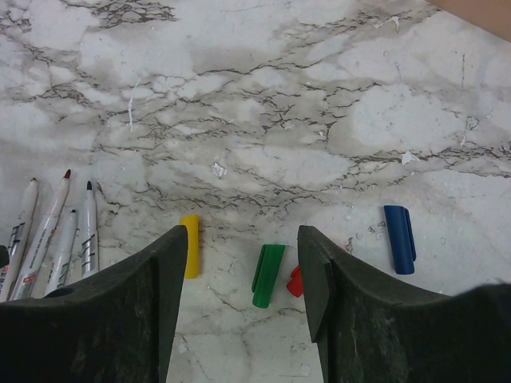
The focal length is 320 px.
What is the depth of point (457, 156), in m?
0.192
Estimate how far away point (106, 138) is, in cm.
23.0
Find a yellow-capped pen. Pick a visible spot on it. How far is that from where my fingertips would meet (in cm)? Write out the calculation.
Where the fingertips would meet: pixel (242, 231), depth ≈ 14.9 cm
Yellow-capped pen: pixel (194, 259), depth ≈ 20.6 cm
Forward = object depth - fingertip depth = 20.6 - 14.9 = 5.7 cm
Right of the fingertips ≈ -3.4 cm
Down from the fingertips ≈ 2.5 cm
Straight-line distance = sqrt(forward^2 + right^2 + down^2) = sqrt(5.7^2 + (-3.4)^2 + 2.5^2) = 7.1 cm
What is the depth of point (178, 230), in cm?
13.6
